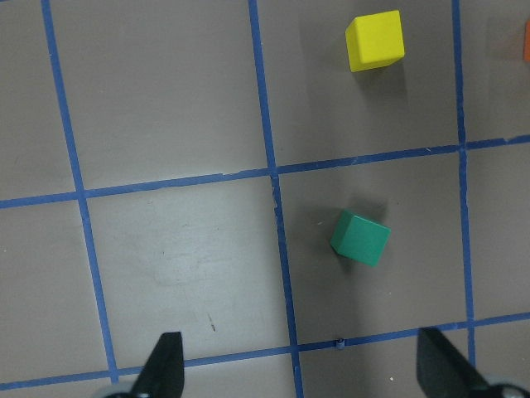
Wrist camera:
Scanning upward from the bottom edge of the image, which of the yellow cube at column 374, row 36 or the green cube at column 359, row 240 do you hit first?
the green cube

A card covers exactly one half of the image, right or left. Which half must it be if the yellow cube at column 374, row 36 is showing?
left

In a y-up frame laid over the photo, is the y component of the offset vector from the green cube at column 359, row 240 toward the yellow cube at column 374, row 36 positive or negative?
positive

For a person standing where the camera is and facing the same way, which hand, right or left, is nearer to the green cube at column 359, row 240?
right

